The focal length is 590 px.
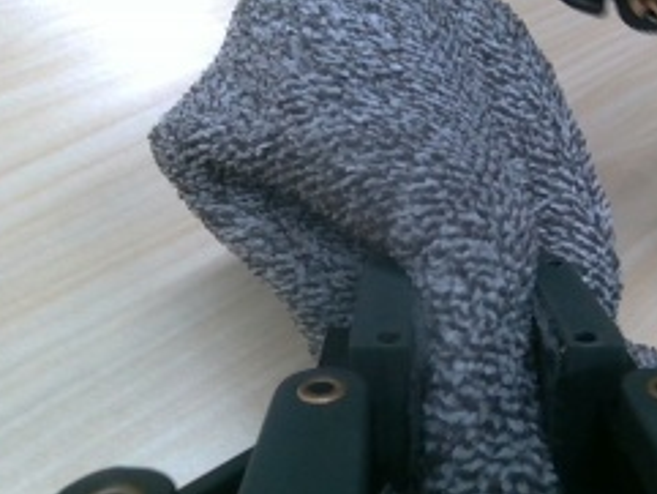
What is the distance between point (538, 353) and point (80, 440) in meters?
0.120

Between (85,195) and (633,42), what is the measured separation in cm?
23.5

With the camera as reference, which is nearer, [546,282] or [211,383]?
[546,282]

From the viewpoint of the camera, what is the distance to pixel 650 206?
0.205 m

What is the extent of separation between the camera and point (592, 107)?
229 millimetres

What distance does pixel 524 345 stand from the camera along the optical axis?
80 millimetres

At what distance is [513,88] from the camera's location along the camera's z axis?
0.103 m

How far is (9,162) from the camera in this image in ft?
0.636

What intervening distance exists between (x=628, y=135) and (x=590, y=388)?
0.187 meters

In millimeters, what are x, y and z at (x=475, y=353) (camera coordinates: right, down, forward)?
(20, 14, 78)

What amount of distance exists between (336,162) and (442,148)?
17mm

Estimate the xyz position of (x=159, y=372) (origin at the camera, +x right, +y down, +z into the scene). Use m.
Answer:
(-0.044, 0.033, 0.162)

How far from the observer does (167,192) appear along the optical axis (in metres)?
0.192

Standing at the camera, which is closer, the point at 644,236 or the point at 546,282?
the point at 546,282

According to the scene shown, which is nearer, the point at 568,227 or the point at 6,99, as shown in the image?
the point at 568,227

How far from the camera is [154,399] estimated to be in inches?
6.23

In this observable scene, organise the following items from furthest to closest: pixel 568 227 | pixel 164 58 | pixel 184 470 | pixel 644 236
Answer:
pixel 164 58 > pixel 644 236 > pixel 184 470 > pixel 568 227

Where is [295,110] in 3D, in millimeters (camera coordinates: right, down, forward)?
(-5, -22, 97)

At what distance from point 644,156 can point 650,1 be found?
0.416 ft

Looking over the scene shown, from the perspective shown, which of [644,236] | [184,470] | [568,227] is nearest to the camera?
[568,227]

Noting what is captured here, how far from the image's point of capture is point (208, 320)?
0.561ft

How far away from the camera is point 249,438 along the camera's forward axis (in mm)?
154

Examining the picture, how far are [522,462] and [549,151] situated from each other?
2.08 inches
